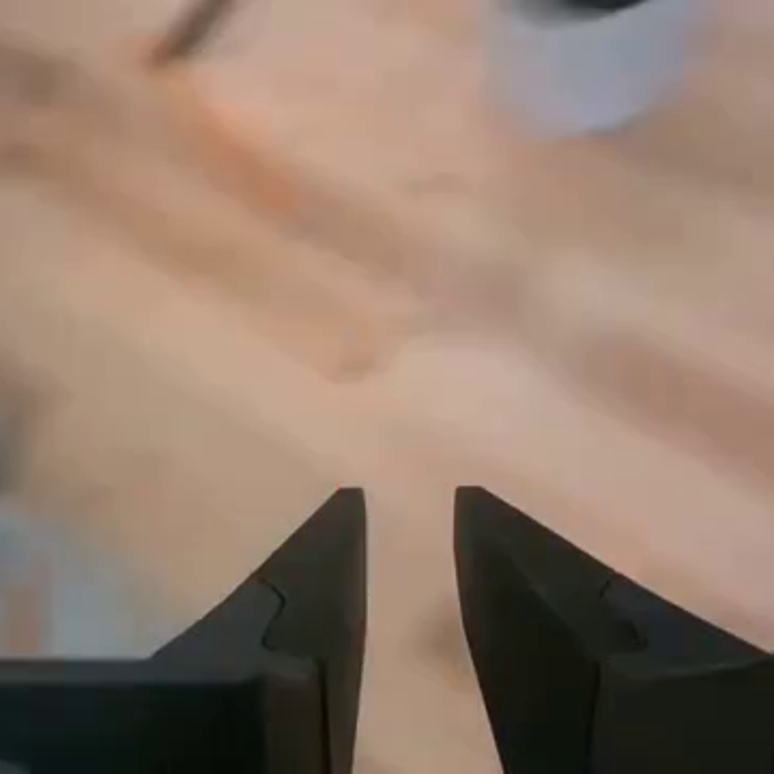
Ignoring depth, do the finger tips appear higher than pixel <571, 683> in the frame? Yes.
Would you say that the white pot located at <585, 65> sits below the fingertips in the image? No.
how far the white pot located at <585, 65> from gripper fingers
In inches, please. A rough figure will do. 11 in.
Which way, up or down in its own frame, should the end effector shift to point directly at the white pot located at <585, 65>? Up.
